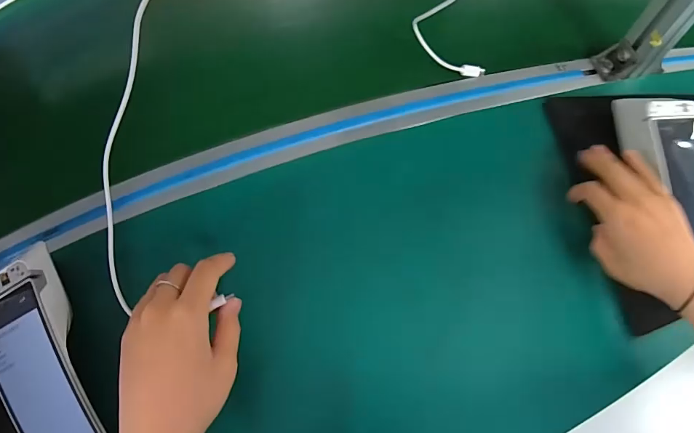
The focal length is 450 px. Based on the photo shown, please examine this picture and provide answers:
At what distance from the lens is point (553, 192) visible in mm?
363

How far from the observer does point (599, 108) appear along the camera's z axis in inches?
15.58

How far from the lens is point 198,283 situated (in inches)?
10.35

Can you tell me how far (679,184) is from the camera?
1.071ft

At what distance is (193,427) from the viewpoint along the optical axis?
0.746ft

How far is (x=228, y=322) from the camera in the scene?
28.7cm

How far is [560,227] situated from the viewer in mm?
353

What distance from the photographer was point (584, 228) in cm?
35.5

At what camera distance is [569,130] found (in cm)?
39.1
